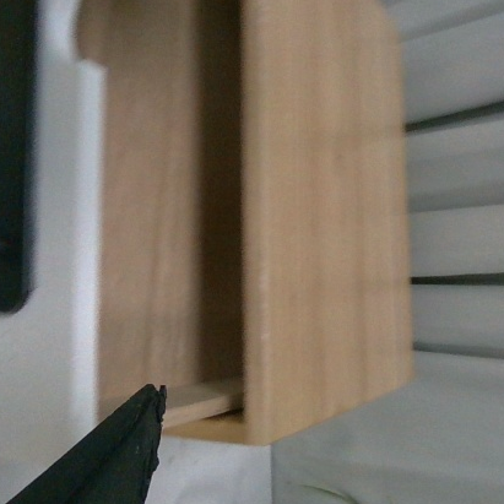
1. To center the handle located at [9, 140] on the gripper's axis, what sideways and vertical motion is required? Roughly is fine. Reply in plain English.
To center the handle located at [9, 140] on the tool axis, the gripper moves 113 mm left and 26 mm up.
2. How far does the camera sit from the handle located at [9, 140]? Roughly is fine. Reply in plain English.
In camera coordinates, the handle located at [9, 140] has a depth of 173 mm.
